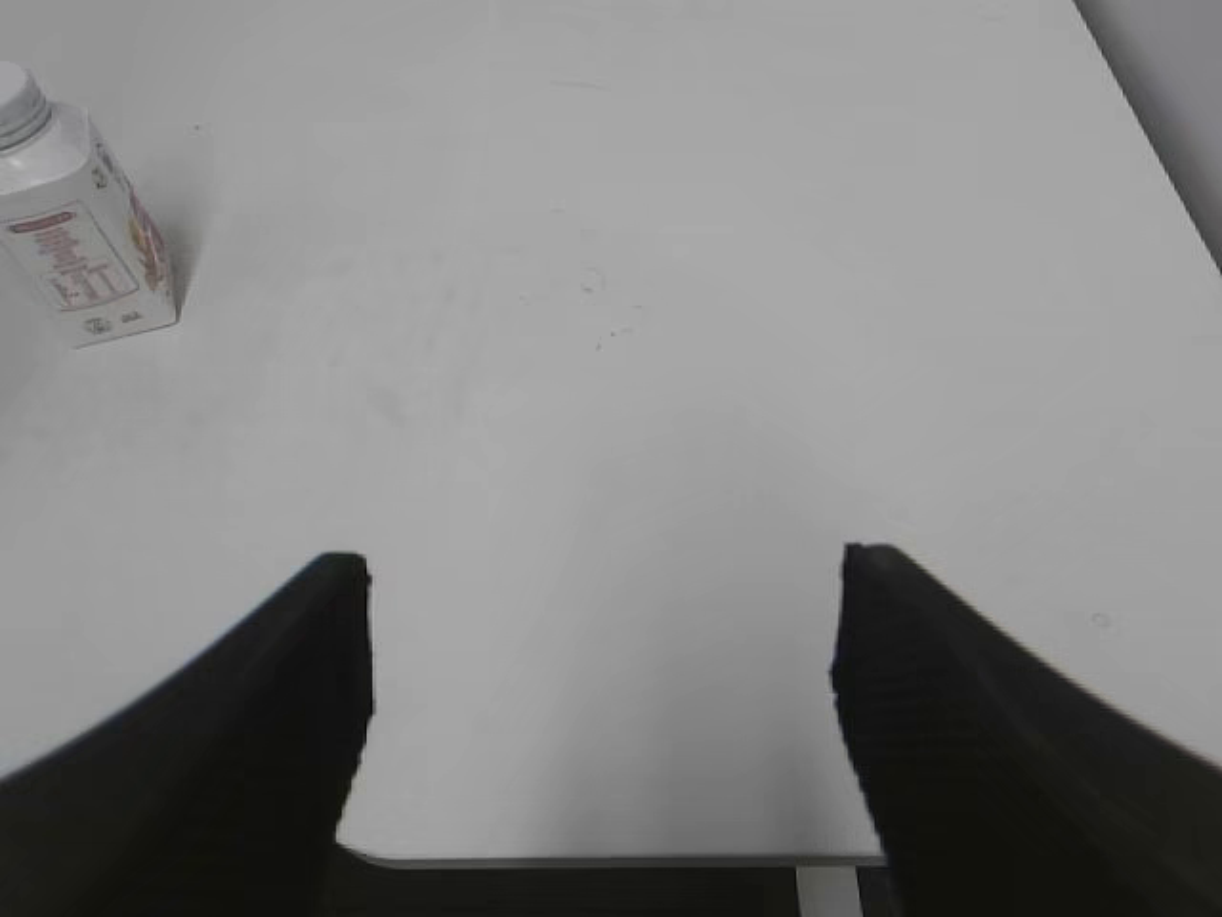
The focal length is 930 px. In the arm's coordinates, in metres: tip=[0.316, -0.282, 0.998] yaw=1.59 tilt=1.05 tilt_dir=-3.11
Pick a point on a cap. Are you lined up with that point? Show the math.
Cap: pixel (21, 102)
Spot straight below the gripper: (614, 913)
Error right in the image ~ -0.224 m
Error up in the image ~ 0.272 m
Image right, in the arm's axes = (cos(yaw), sin(yaw)) = (cos(1.59), sin(1.59)) = (-0.019, 1.000)
Image up, in the arm's axes = (-sin(yaw), cos(yaw)) = (-1.000, -0.019)
Move = error right * image right + error up * image up = -0.224 * (-0.019, 1.000) + 0.272 * (-1.000, -0.019) = (-0.268, -0.229) m
New position = tip + move = (0.316, -0.282) + (-0.268, -0.229) = (0.048, -0.511) m
Distance to move = sqrt((-0.268)**2 + (-0.229)**2) = 0.353 m
Lined up (within 0.02 m)? 0.353 >= 0.02, so no
